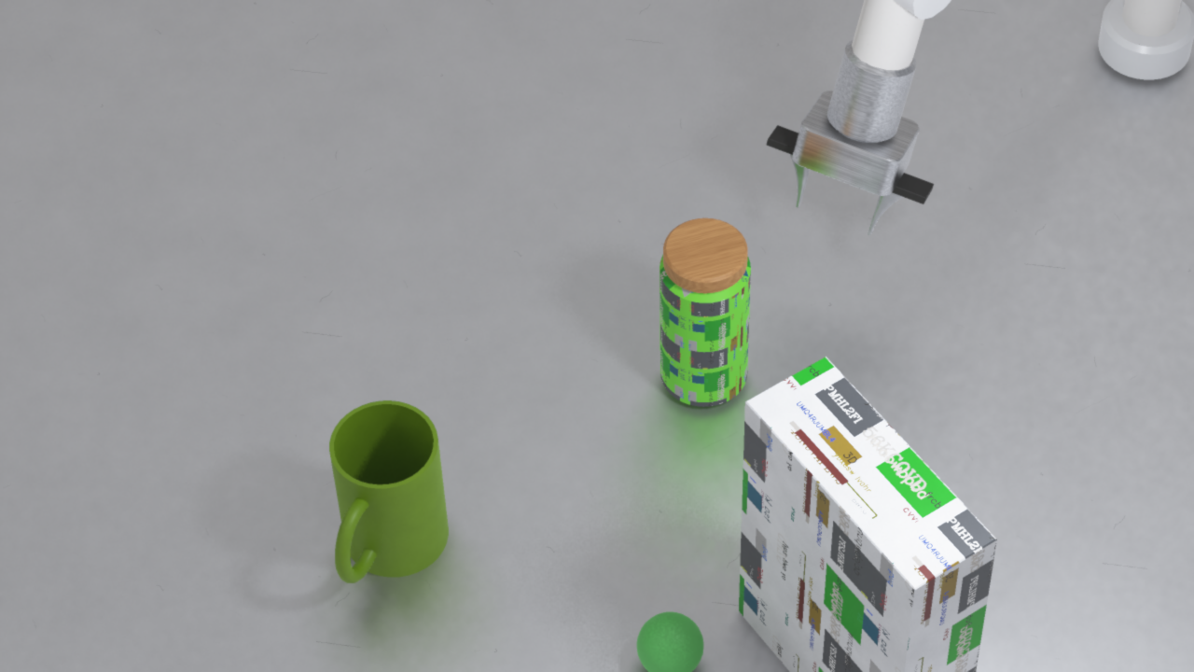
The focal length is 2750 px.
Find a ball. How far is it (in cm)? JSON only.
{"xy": [670, 643], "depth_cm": 172.9}
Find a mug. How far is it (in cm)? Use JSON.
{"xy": [392, 512], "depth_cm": 175.5}
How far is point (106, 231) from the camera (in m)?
2.01
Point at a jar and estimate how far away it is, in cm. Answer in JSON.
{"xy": [704, 312], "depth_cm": 180.6}
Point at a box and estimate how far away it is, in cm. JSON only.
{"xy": [853, 539], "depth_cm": 156.9}
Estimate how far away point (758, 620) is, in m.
1.76
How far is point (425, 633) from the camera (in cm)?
178.5
